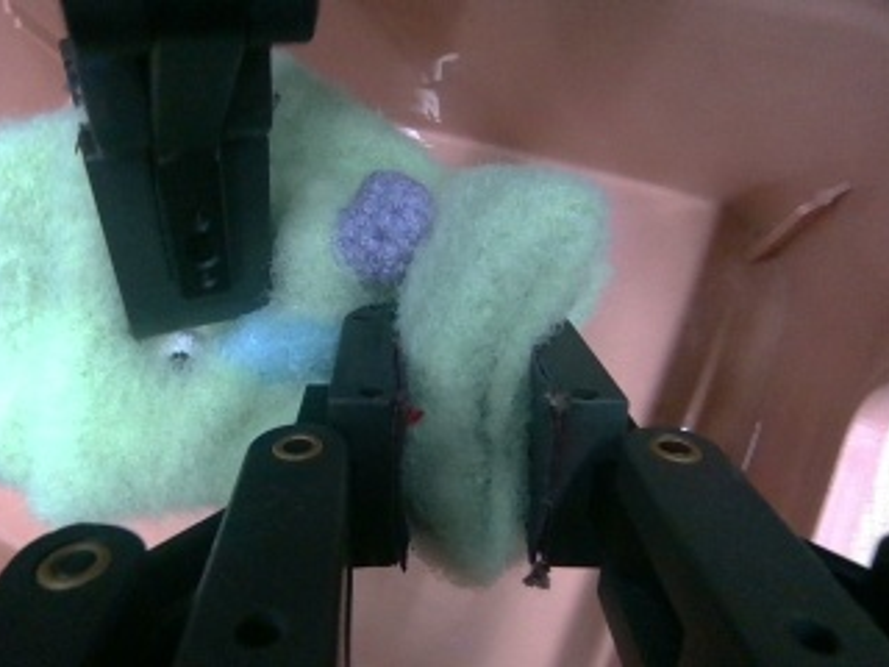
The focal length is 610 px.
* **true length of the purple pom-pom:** 0.02 m
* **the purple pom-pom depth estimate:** 0.10 m
